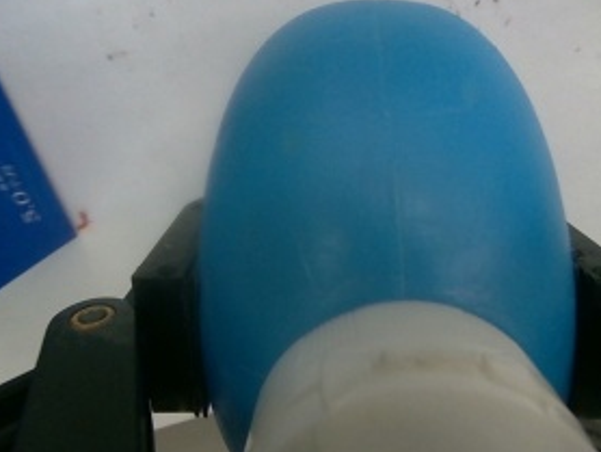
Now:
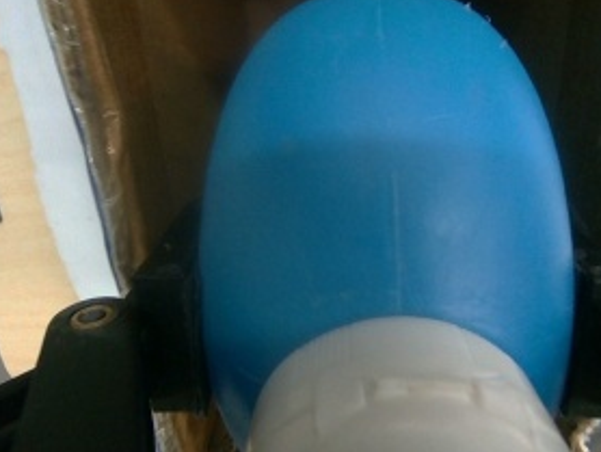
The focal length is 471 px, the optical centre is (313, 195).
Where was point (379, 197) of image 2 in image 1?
moved
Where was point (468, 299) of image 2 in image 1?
moved
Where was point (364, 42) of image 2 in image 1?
moved
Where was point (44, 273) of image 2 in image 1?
out of view
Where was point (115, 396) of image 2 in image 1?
on the gripper
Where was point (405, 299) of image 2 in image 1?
moved
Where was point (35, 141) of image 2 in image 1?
out of view
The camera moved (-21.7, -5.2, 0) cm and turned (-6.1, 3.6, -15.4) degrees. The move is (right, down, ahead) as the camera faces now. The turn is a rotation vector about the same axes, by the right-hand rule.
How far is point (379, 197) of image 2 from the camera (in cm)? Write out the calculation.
Match in image 1: it moved, so can't triangulate
Estimated depth ≈ 6.8 cm
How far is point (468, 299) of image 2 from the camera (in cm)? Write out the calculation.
Match in image 1: it moved, so can't triangulate
Estimated depth ≈ 6.6 cm
